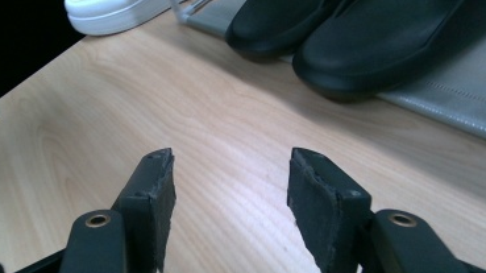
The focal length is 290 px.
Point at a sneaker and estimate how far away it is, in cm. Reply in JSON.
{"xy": [102, 16], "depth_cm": 41.8}
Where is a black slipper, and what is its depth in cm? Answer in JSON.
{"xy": [386, 37], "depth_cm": 21.0}
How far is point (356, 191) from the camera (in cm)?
7.1
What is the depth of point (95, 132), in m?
0.32
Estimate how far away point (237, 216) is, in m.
0.21
